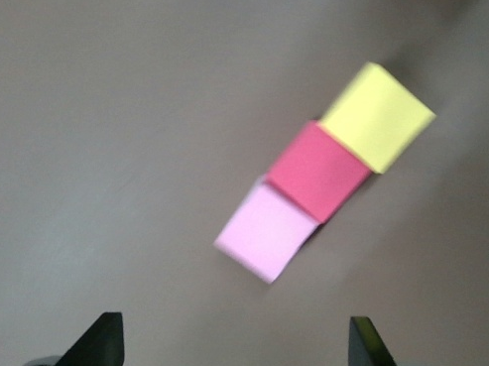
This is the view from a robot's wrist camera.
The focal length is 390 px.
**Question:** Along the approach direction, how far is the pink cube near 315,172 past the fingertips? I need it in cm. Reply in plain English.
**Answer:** About 15.0 centimetres along the axis.

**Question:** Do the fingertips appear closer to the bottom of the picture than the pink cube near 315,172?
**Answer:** Yes.

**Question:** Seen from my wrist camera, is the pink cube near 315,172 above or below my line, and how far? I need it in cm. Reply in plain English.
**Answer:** 6.4 centimetres up.

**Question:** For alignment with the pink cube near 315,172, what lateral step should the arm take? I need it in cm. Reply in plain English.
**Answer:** From here, 5.4 centimetres right.

